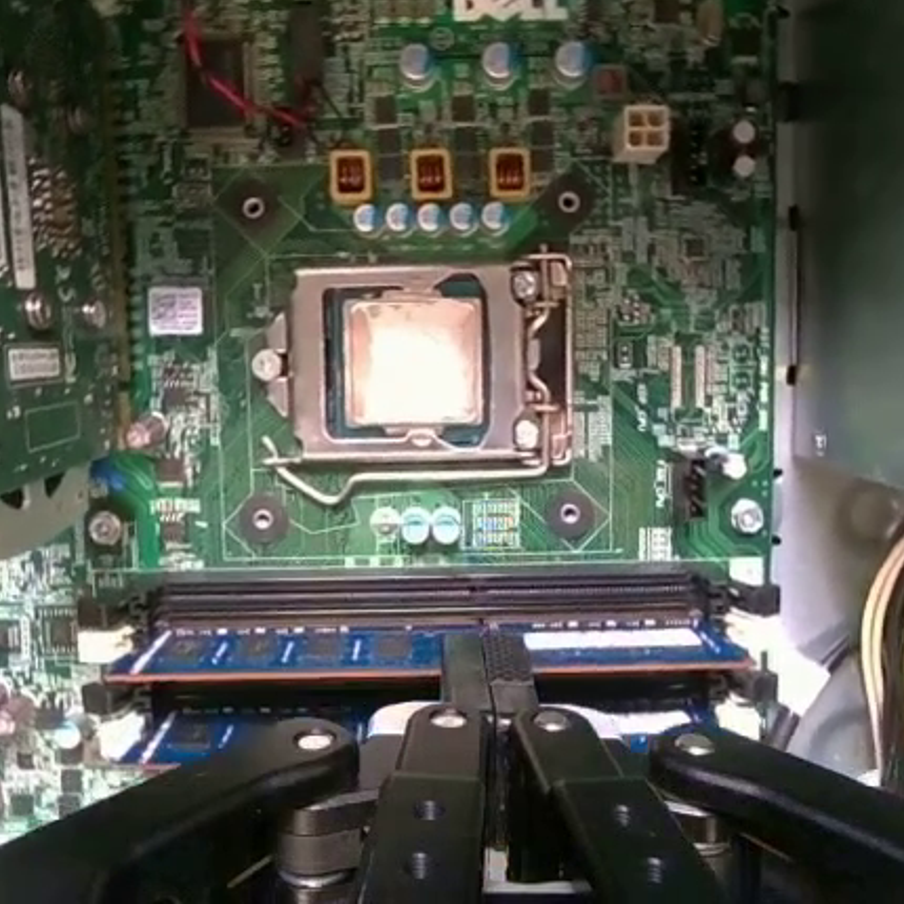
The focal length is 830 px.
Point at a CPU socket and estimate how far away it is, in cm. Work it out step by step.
Pixel: (415, 368)
Endpoints: (264, 389), (571, 371)
Size in the image = sqrt((571 - 264)^2 + (389 - 371)^2) = 308 px
True size ≈ 7.4 cm
Distance from the camera = focal length * true size / size in the image = 830 * 7.4 / 308 = 19.9 cm
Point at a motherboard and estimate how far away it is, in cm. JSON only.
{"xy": [301, 236], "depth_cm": 20.0}
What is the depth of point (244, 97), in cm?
19.6
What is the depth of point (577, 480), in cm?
20.5
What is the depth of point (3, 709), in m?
0.208
